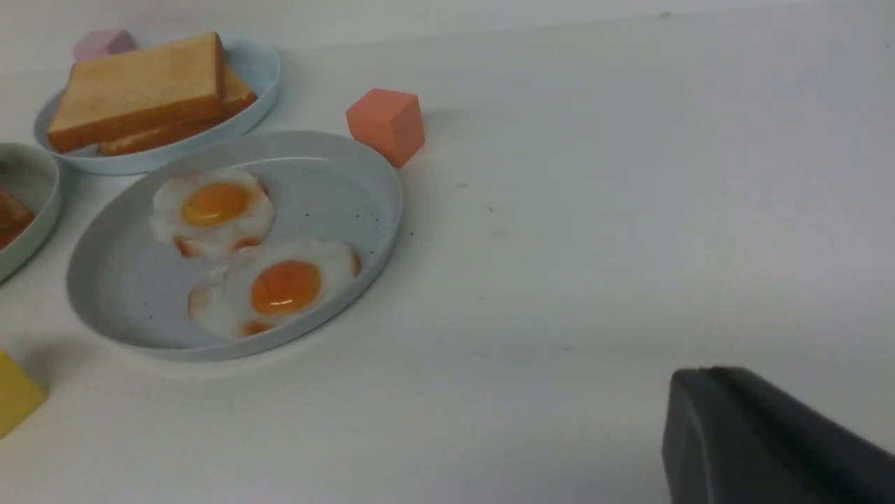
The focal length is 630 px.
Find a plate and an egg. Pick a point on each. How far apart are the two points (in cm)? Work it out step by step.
Plate: at (331, 180), depth: about 41.8 cm
Egg: at (212, 205), depth: about 39.3 cm
Offset across the image: about 7.0 cm
Depth offset = 41.8 - 39.3 = 2.5 cm
Distance = sqrt(offset across the image^2 + depth offset^2) = sqrt(7.0^2 + 2.5^2) = 7.4 cm
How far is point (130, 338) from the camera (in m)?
0.327
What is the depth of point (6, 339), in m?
0.345
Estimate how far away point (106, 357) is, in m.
0.328
